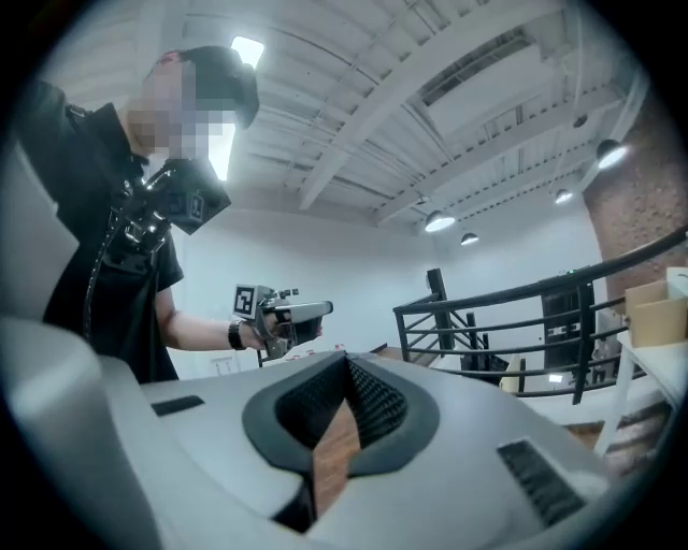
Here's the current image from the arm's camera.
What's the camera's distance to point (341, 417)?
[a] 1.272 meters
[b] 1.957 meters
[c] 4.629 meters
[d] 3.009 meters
[a]
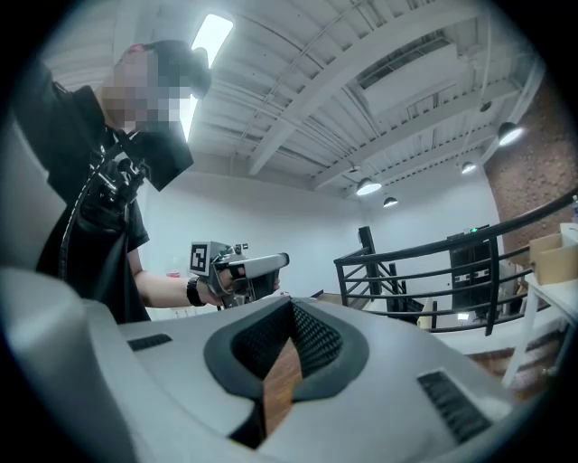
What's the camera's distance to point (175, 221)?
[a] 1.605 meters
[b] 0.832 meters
[a]
